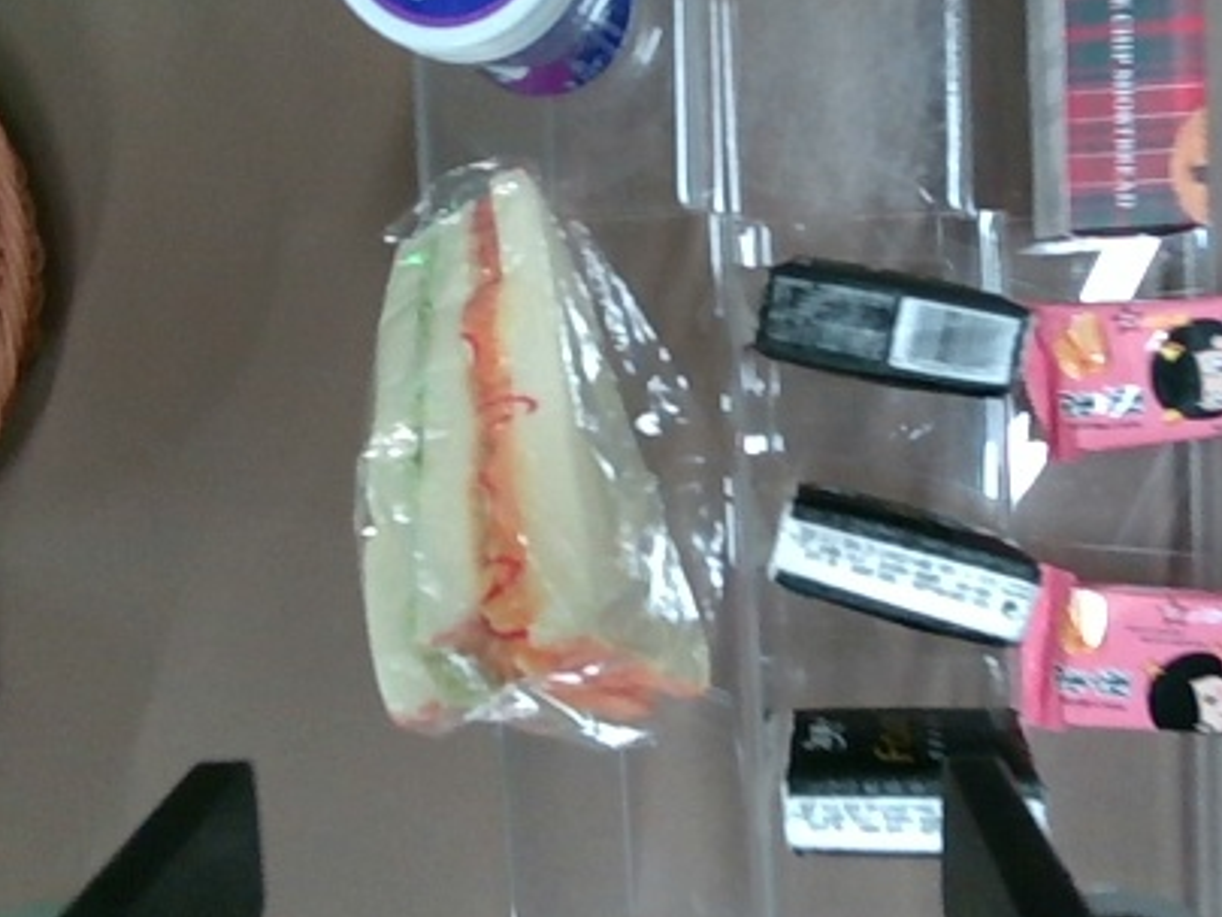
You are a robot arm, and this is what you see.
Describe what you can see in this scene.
A plastic-wrapped sandwich lies beside and partly over a clear plastic organizer on a brown surface. Small black packages, pink packets and a plaid package sit to the right, and part of a container with a white rim shows at the top. Dark gripper fingers reach in from the bottom, and the edge of something brown and woven-looking is at the left.

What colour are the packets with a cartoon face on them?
They are pink.

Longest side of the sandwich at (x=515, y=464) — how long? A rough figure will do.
about 138 millimetres

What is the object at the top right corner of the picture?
It is a package with a plaid pattern and some lettering on it.

